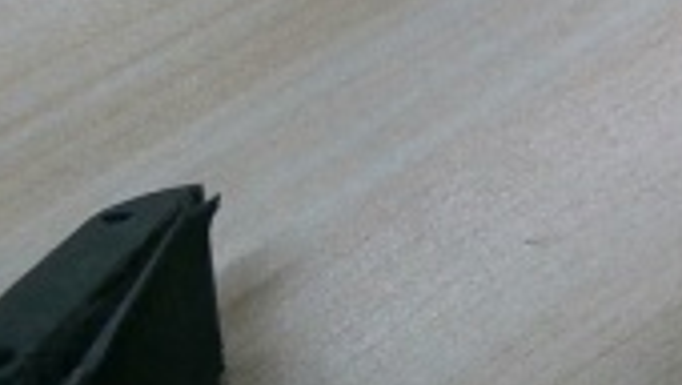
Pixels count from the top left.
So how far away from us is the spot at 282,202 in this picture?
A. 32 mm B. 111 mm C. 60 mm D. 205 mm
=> B.
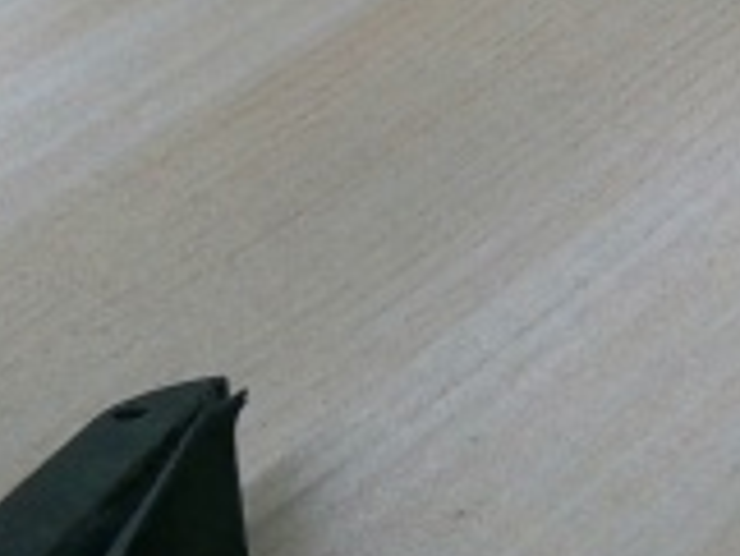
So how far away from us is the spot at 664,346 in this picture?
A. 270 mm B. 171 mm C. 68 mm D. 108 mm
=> D.
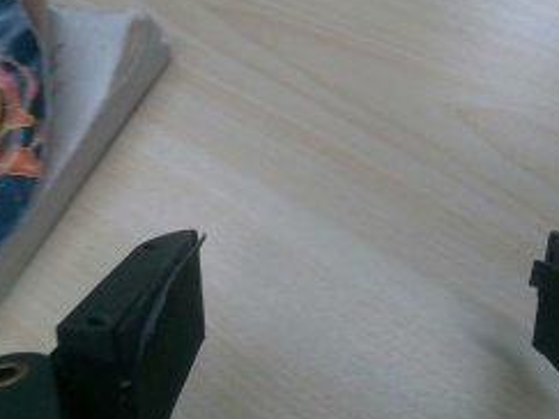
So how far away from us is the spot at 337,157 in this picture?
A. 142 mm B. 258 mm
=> A.
